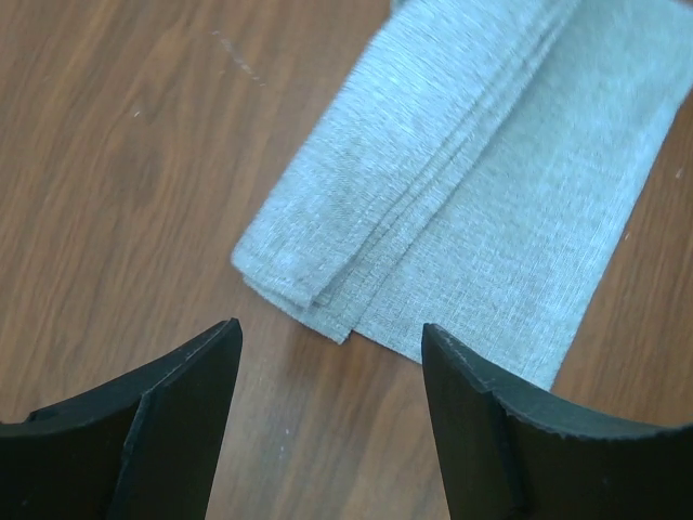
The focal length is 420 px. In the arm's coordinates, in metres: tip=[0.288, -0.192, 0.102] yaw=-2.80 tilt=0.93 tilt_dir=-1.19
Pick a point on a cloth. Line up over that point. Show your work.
Cloth: pixel (460, 192)
Going straight down, the gripper lands at: (345, 321)
Gap right in the picture ≈ 0.065 m
Gap up in the picture ≈ 0.072 m
Picture right, in the arm's axes = (cos(yaw), sin(yaw)) = (cos(-2.80), sin(-2.80)) = (-0.942, -0.335)
Picture up, in the arm's axes = (-sin(yaw), cos(yaw)) = (0.335, -0.942)
Move = gap right × picture right + gap up × picture up = 0.065 × (-0.942, -0.335) + 0.072 × (0.335, -0.942) = (-0.037, -0.090) m
New position = tip + move = (0.288, -0.192) + (-0.037, -0.090) = (0.251, -0.282) m
Length of the move = √((-0.037)² + (-0.090)²) = 0.097 m
Lined up before moving (within 0.02 m)? 0.097 ≥ 0.02, so no
